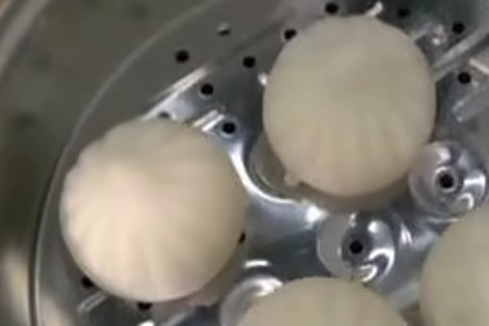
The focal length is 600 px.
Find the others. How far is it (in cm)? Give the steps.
Pixel: (153, 207)
Opposite edges: (111, 129), (193, 294)
Apparent span = √((193 − 111)² + (294 − 129)²) = 184 px
Real span ≈ 7.4 cm
Distance = focal length × real span / apparent span = 600 × 7.4 / 184 = 24.1 cm
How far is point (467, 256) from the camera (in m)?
0.225
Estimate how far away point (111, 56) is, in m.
0.279
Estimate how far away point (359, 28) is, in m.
0.245
